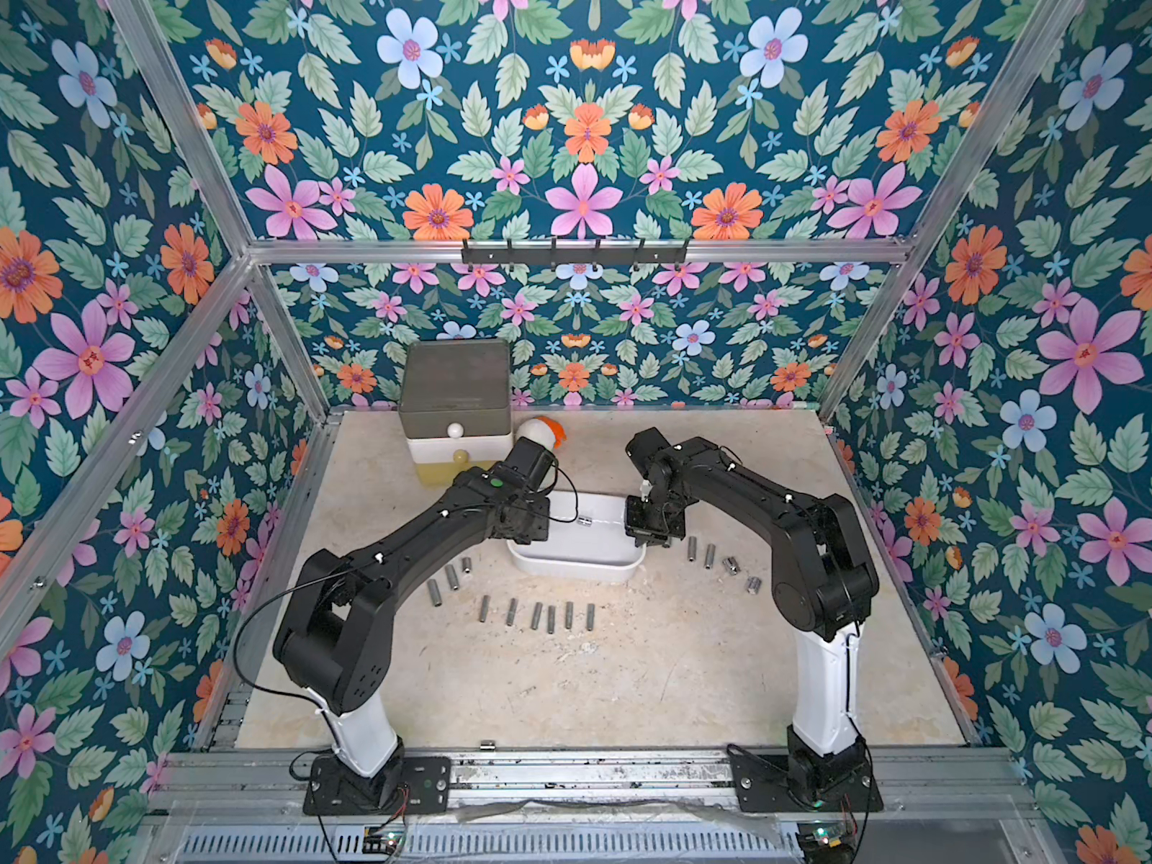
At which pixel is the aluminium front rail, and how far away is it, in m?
(608, 806), 0.735 m
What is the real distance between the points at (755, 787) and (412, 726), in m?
0.511
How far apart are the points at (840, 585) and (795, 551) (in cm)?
6.8
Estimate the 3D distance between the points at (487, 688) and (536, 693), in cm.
8.0
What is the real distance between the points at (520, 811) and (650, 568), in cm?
44.1
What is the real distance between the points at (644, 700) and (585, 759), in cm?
12.5
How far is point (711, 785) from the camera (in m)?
0.764
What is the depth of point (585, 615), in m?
0.914
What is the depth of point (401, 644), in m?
0.888
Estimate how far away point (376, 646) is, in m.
0.475
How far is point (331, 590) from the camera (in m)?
0.497
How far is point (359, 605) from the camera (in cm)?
45.9
